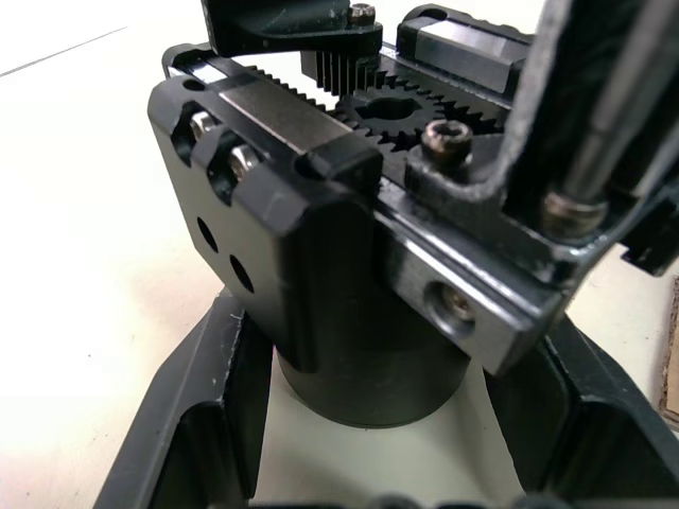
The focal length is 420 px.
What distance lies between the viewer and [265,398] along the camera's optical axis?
7.7cm

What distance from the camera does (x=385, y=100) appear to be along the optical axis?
6.8 centimetres

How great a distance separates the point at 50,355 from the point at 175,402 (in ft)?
0.21

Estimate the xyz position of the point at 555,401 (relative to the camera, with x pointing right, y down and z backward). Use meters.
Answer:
(0.032, 0.022, -0.062)

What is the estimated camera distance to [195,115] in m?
0.06

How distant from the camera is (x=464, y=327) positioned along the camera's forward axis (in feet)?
0.17

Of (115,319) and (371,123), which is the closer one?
(371,123)

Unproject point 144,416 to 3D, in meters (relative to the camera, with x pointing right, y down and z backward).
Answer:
(-0.027, 0.022, -0.057)

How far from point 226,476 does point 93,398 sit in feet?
0.16

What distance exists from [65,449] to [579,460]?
0.321 ft

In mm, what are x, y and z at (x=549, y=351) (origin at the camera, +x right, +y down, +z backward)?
(33, 15, -65)

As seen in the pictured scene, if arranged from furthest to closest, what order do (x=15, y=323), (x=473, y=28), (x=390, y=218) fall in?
(x=15, y=323), (x=473, y=28), (x=390, y=218)

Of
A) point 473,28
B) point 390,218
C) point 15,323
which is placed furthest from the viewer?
point 15,323

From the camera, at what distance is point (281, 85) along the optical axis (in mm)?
67

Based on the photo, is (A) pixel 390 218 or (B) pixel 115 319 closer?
(A) pixel 390 218

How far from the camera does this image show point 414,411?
84 mm

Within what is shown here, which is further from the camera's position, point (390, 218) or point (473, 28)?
point (473, 28)

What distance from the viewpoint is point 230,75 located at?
0.225 ft

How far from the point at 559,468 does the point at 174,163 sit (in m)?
0.08

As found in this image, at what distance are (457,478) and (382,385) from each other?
0.03 m

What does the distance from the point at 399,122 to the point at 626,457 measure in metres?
0.06

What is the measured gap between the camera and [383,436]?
90mm

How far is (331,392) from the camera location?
0.08m
